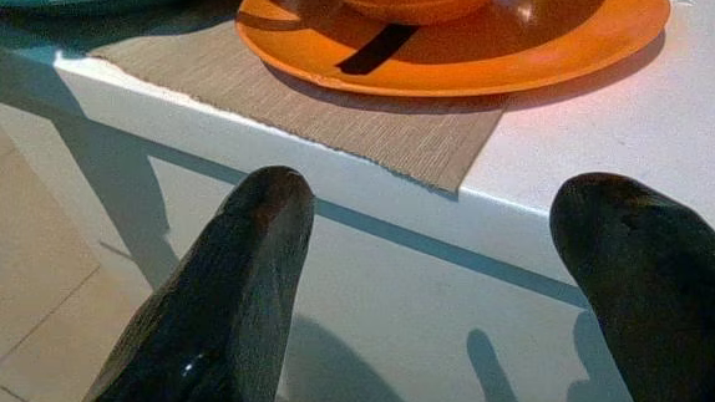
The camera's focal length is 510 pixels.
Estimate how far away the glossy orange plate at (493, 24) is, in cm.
24.8
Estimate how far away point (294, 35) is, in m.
0.263
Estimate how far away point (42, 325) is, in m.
0.914
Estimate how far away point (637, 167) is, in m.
0.193
